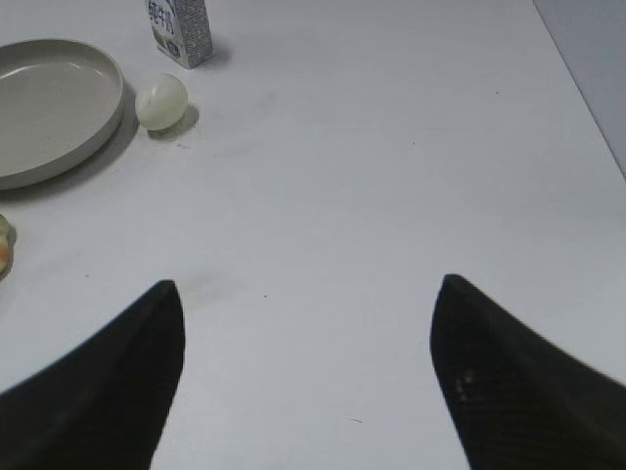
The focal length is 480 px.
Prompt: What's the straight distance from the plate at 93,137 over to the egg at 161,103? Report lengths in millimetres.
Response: 69 mm.

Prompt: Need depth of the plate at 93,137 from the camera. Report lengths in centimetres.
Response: 44.4 cm.

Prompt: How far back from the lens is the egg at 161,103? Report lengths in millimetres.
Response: 451 mm.

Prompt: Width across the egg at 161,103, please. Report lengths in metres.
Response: 0.048 m.

